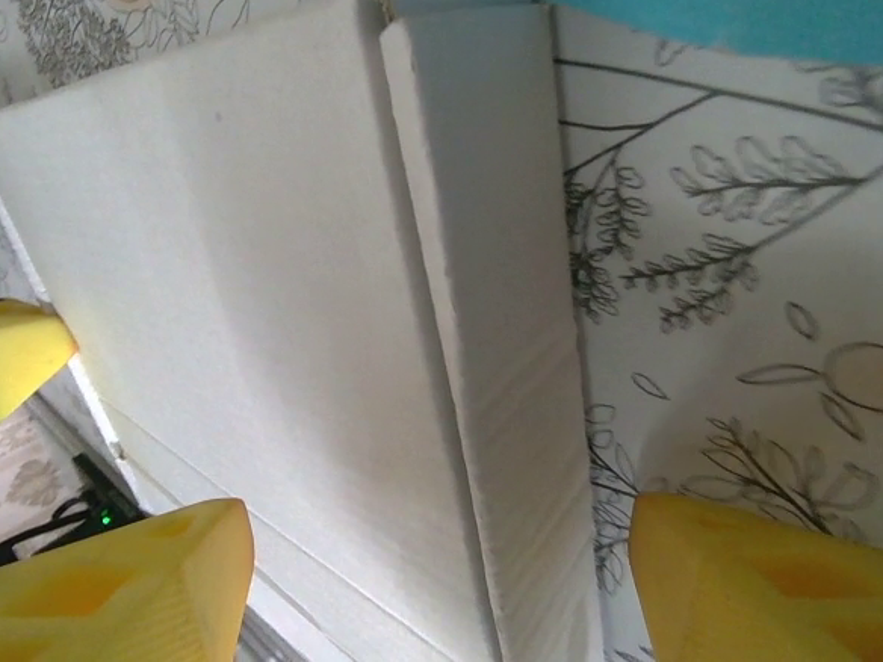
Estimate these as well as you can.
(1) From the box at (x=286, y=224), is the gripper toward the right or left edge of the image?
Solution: right
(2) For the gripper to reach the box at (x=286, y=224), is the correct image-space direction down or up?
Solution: up
